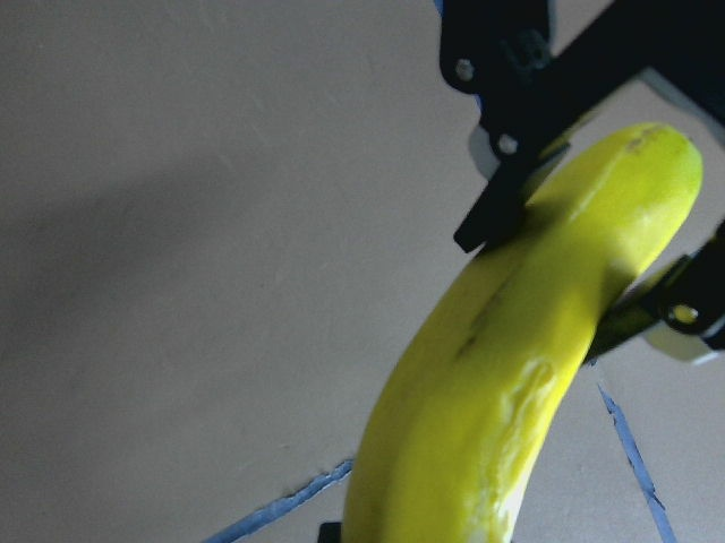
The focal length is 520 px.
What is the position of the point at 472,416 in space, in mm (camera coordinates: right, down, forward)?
(24, 33, 116)

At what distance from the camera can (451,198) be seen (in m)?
0.328

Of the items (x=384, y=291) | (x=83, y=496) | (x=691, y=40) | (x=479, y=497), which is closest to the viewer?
(x=691, y=40)

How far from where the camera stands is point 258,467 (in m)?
0.280

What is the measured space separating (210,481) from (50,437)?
3.14 inches

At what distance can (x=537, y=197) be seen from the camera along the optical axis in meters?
0.151

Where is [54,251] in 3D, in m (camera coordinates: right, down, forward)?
(-0.153, -0.009, 0.259)

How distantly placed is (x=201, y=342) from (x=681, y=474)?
338mm

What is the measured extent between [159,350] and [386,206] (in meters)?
0.150

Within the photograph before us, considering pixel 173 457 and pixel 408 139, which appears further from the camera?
pixel 408 139

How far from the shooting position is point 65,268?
259mm

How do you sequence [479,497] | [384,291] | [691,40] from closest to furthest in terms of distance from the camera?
[691,40], [479,497], [384,291]

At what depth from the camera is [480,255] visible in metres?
0.149

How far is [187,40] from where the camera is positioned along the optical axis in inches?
11.28

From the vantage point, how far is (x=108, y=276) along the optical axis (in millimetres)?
265

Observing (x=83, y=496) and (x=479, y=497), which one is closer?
(x=479, y=497)

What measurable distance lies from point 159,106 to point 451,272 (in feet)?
0.627

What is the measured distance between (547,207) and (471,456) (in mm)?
70

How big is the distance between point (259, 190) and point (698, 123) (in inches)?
13.19

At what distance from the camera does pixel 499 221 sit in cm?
14.2

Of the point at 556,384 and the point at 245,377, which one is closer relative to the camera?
the point at 556,384

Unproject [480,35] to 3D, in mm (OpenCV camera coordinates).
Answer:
(26, -53, 118)

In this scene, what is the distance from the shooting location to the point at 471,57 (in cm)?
12.3
